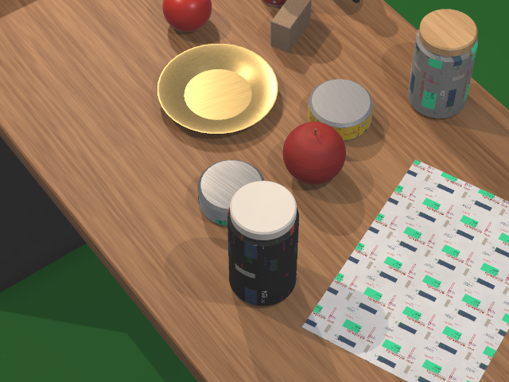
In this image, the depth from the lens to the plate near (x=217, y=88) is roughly 1.72 m.
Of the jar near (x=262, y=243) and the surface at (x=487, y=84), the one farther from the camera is the surface at (x=487, y=84).
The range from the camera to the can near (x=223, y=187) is 1.58 m.
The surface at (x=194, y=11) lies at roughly 1.74 m from the camera.
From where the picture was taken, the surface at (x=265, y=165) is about 1.64 m away.
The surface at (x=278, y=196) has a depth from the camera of 1.42 m.
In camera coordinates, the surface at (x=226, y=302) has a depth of 1.52 m.
